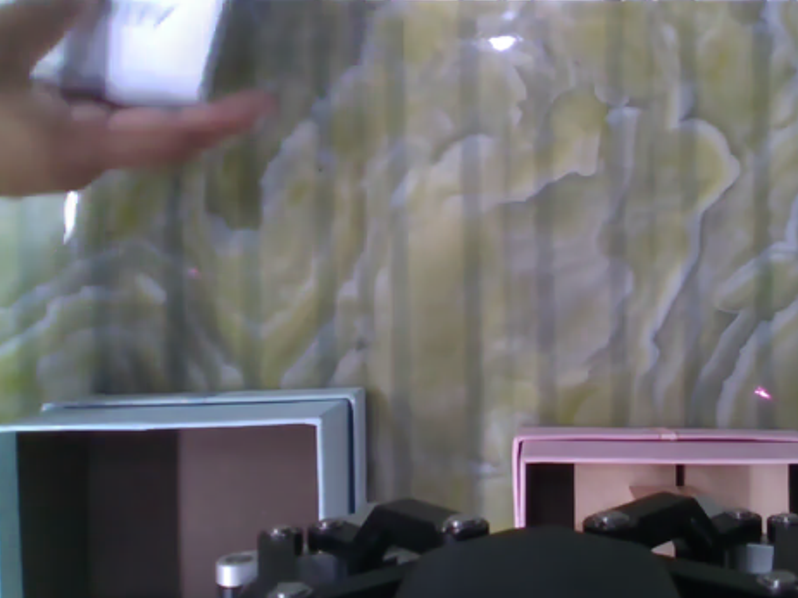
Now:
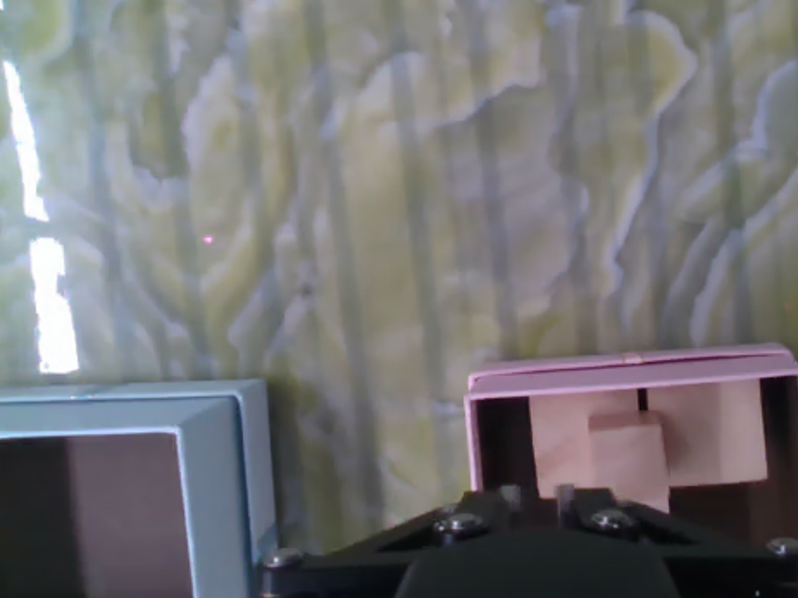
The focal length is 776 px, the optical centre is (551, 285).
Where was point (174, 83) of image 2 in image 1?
[258, 140]
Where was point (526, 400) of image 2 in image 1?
[572, 467]
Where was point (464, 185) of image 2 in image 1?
[519, 259]
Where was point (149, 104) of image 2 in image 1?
[231, 157]
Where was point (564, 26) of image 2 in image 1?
[623, 126]
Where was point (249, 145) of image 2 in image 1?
[322, 204]
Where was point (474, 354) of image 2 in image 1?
[514, 417]
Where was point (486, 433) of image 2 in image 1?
[531, 495]
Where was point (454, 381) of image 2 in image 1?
[492, 442]
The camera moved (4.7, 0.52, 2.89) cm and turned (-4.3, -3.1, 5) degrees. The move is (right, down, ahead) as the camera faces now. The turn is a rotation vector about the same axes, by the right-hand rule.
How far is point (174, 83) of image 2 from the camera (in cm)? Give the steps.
Same point in image 1: (258, 140)
Lens distortion: small
Without the rotation = (258, 140) rotated by (4.3, 3.1, -5) degrees = (287, 107)
Shift in x = 287 - 174 = 113 px
Pixels from centre = 287 - 551 = -264 px
Depth = (focal length * move right - pixels from centre * move ahead) / shift = (776 * 4.7 - (-264) * 2.89) / 113 = (3647.2 - (-762.96)) / 113 = 4410.16 / 113 = 39.0 cm
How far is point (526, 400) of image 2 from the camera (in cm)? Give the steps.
Same point in image 1: (572, 467)
Lens distortion: small
Without the rotation = (572, 467) rotated by (4.3, 3.1, -5) degrees = (627, 403)
Shift in x = 627 - 526 = 101 px
Pixels from centre = 627 - 551 = 76 px
Depth = (focal length * move right - pixels from centre * move ahead) / shift = (776 * 4.7 - 76 * 2.89) / 101 = (3647.2 - 219.64) / 101 = 3427.56 / 101 = 33.9 cm
